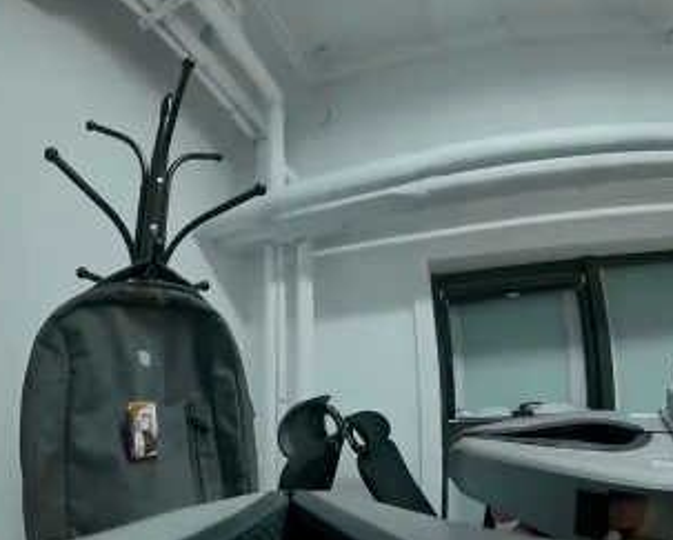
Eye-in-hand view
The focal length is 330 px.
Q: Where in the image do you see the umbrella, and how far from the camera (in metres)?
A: I can't see the umbrella here.
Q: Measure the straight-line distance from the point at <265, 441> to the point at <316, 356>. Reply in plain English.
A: Just about 0.55m.
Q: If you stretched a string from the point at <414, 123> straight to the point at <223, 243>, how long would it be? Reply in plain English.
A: It's about 1.29m.
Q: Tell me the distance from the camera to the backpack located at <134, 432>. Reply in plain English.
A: Somewhere near 0.32m.
